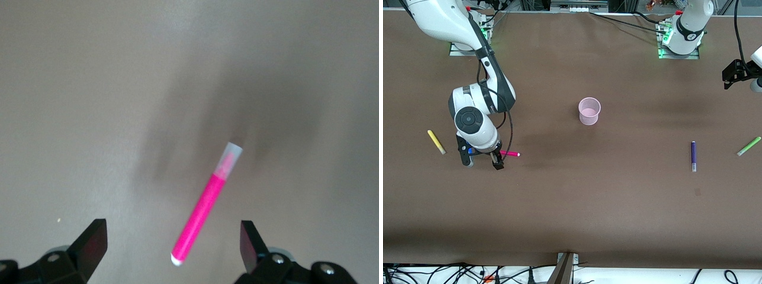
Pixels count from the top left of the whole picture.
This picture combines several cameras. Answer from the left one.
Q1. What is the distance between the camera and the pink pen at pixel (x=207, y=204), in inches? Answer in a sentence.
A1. The pink pen at pixel (x=207, y=204) lies at roughly 9.1 in from the camera.

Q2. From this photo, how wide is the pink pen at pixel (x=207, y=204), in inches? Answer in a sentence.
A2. A grasp on the pink pen at pixel (x=207, y=204) requires a jaw opening of about 0.6 in.

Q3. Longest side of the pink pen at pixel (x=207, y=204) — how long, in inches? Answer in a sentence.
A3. A ruler laid along the pink pen at pixel (x=207, y=204) would read about 5.5 in.

